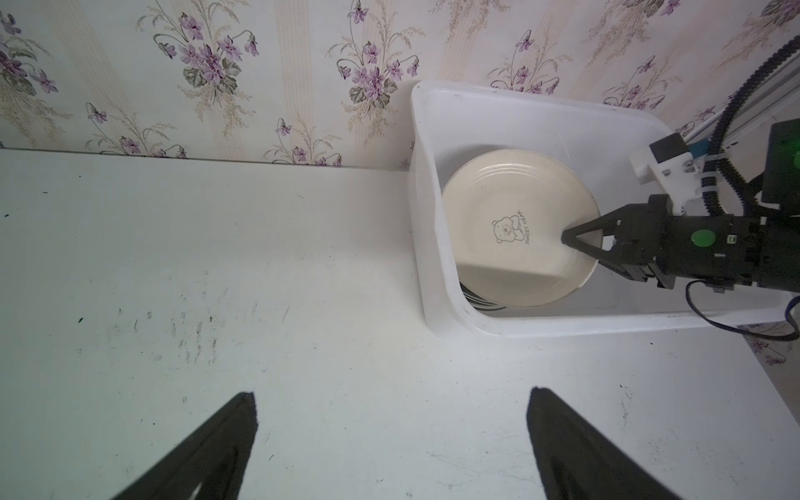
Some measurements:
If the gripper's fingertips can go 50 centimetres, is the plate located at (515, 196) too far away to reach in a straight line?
no
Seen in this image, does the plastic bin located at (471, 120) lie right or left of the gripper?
right
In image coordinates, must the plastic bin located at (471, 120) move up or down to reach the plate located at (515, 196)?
down
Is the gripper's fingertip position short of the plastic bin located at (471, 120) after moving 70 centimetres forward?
no
